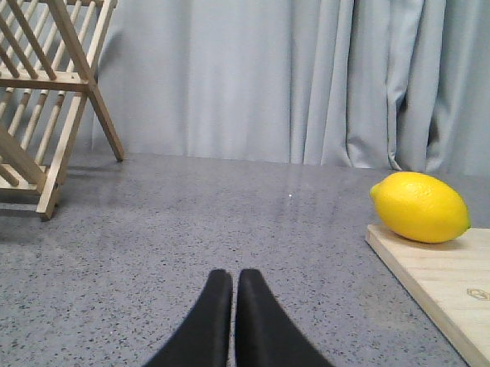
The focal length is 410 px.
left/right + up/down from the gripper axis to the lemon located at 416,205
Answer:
169 millimetres right; 80 millimetres down
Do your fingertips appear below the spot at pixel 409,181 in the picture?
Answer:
yes
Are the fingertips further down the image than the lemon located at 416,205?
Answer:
yes
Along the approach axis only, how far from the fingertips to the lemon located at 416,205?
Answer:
246 millimetres
